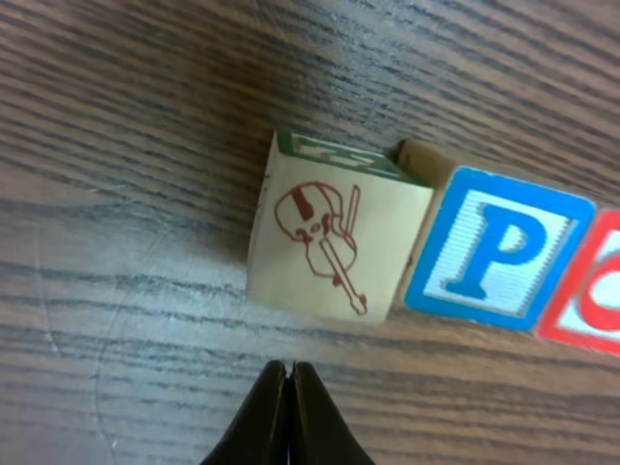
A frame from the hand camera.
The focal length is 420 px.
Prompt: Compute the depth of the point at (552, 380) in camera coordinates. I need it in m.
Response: 0.136 metres

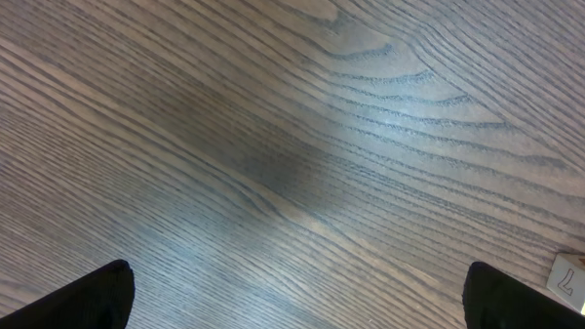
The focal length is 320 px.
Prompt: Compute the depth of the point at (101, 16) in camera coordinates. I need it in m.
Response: 0.198 metres

